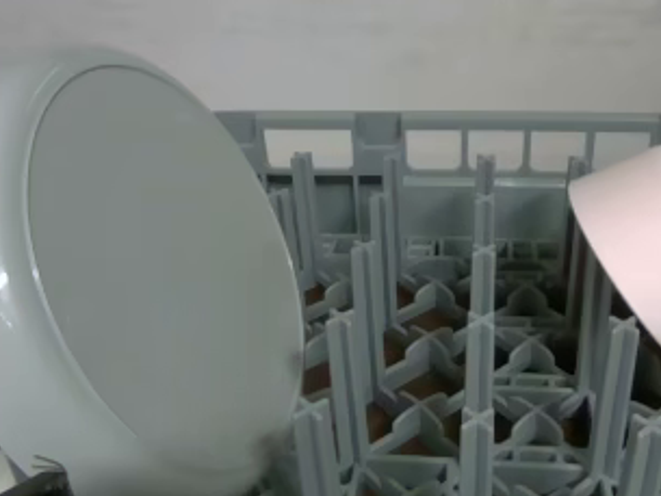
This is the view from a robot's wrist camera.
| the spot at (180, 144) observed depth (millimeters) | 290 |
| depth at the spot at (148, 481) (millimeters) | 217 |
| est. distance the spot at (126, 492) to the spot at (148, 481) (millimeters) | 7 |
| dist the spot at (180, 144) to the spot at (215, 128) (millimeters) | 30 |
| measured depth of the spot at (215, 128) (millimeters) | 316 |
